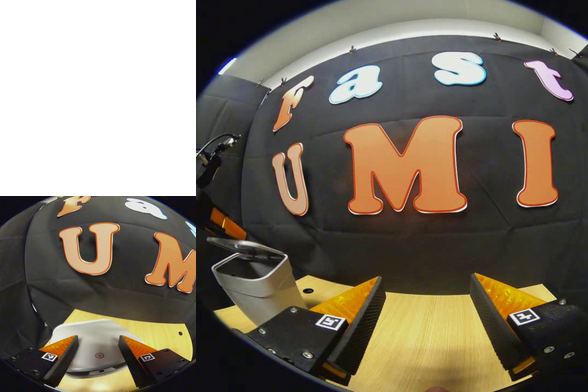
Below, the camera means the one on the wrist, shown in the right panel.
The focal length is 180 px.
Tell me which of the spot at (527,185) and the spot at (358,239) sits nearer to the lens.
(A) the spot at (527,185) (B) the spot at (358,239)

A

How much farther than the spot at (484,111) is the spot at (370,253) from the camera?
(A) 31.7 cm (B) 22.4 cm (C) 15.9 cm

C

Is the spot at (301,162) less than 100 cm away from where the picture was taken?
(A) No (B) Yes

B

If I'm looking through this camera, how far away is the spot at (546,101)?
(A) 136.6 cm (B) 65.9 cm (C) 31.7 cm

C

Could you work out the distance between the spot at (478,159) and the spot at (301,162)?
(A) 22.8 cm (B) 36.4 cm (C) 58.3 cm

C

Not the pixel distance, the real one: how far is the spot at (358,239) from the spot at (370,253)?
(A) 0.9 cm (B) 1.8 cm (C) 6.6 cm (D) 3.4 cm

C

